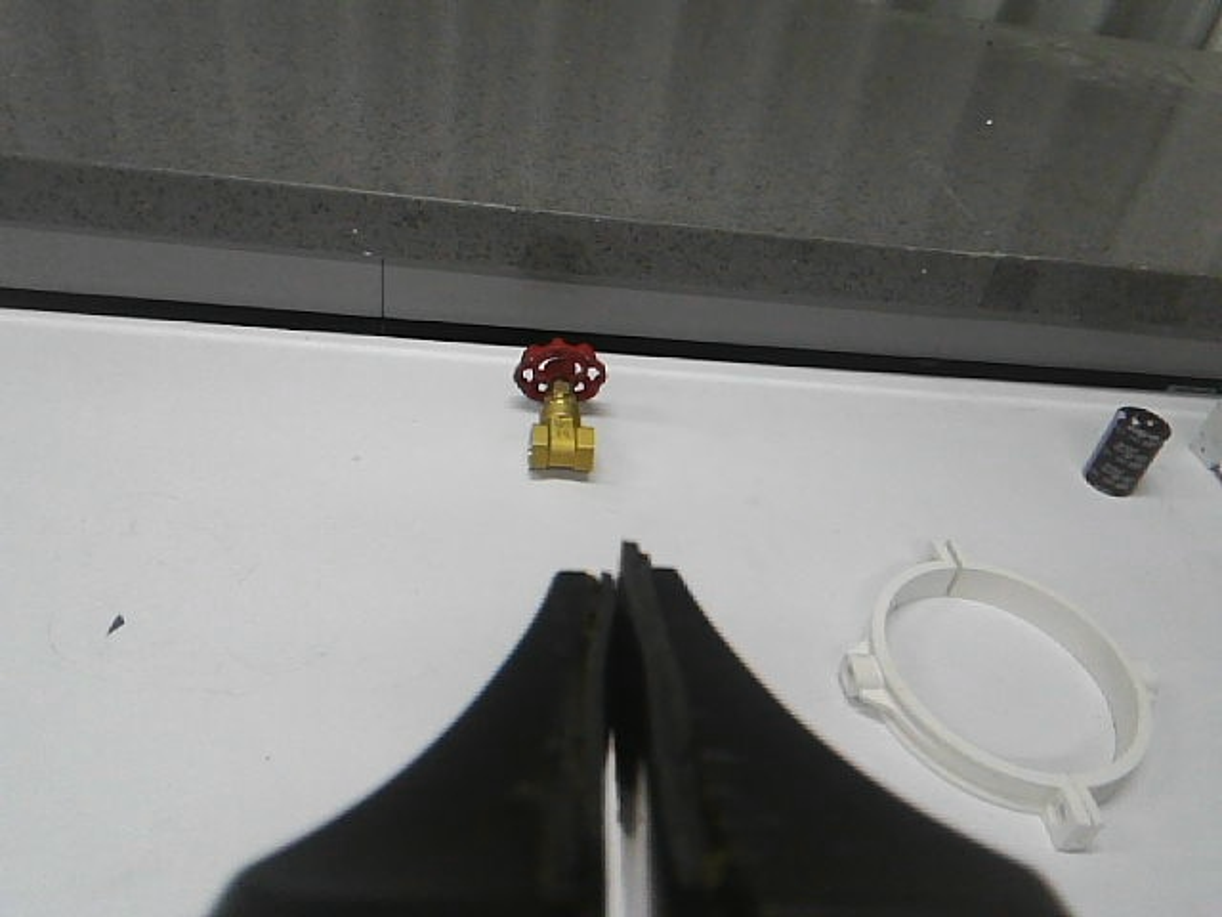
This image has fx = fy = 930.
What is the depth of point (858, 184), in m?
0.616
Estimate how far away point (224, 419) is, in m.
0.503
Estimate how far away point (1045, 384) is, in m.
0.635
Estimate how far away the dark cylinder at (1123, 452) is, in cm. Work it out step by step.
True span ≈ 5.2 cm
Opposite edges: (1099, 490), (1150, 412)
Apparent span = sqrt((1150 - 1099)^2 + (490 - 412)^2) = 93 px
Distance from the camera = focal length * true span / apparent span = 930 * 5.2 / 93 = 52.0 cm
